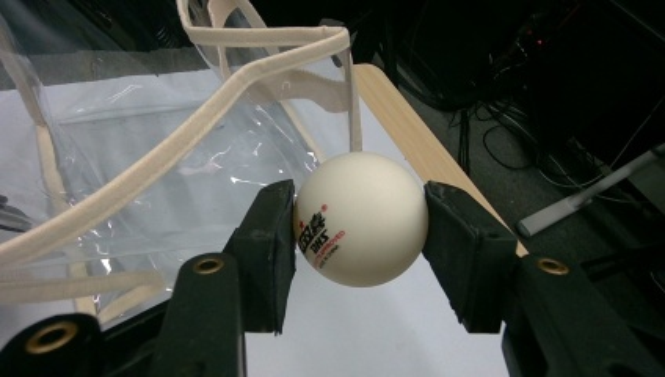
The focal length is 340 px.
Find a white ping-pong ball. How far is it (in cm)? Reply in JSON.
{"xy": [361, 206], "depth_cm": 8.3}
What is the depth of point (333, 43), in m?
0.189
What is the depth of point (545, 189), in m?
1.510
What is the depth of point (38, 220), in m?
0.271
